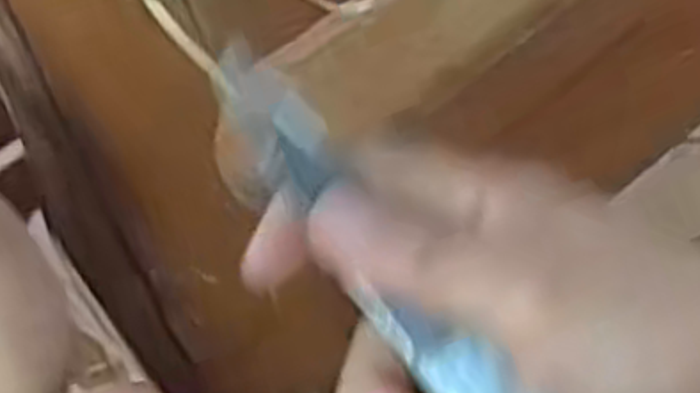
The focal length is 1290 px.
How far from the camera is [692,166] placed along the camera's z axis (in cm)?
108.4

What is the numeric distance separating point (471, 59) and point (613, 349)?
0.177 metres

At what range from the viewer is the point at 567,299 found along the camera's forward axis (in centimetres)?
28.0

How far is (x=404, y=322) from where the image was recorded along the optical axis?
1.055ft

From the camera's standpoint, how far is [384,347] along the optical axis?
0.322m

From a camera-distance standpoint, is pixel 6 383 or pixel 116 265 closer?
pixel 6 383

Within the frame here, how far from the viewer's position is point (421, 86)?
0.431 meters

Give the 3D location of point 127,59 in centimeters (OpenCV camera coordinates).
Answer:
(-6.1, -3.7, 35.0)

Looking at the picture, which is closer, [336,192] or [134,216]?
[336,192]

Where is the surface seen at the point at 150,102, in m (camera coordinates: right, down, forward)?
(-0.056, -0.026, 0.358)

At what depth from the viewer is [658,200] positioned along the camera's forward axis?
1.064 m

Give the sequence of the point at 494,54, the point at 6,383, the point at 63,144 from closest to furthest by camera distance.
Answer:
the point at 6,383, the point at 63,144, the point at 494,54

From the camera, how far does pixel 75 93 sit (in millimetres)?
348

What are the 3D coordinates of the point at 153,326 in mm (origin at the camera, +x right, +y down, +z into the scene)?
(-60, 39, 390)

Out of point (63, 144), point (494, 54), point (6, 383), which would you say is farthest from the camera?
point (494, 54)

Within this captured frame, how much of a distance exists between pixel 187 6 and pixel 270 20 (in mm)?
24

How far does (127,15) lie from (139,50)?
0.011m

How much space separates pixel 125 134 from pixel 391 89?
10.9cm

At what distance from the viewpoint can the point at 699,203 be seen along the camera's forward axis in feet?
3.454

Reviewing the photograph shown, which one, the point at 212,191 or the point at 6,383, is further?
the point at 212,191

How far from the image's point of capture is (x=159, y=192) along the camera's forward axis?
370 millimetres
